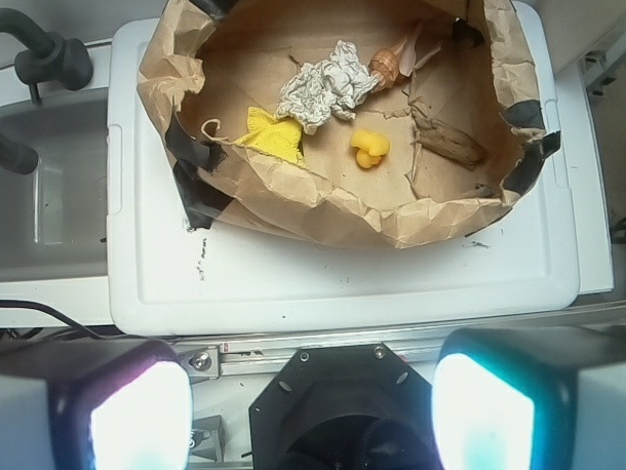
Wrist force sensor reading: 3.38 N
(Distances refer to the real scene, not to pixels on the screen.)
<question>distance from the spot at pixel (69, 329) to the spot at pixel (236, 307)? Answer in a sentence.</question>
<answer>The distance separating the spot at pixel (69, 329) and the spot at pixel (236, 307) is roughly 15.8cm.</answer>
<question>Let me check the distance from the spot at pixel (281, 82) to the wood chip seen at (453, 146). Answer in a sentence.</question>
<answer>Measured point to point, the spot at pixel (281, 82) and the wood chip seen at (453, 146) are 16.3cm apart.</answer>
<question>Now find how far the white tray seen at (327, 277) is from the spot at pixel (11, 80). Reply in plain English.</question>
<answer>Straight-line distance, the spot at pixel (11, 80) to the white tray seen at (327, 277): 38.9cm.</answer>
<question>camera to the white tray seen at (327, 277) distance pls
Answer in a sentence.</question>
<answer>The white tray seen at (327, 277) sits 29.5cm from the camera.</answer>
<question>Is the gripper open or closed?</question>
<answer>Open.</answer>
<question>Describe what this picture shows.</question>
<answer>A robot's gripper is above a white plastic surface with a torn brown paper container holding crumpled paper, a piece of yellow cloth, a small yellow toy, a brown piece that looks like wood and other bits.</answer>
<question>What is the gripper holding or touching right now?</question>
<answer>Nothing.</answer>
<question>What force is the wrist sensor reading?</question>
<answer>The wrist force sensor reads 3.38 N.</answer>
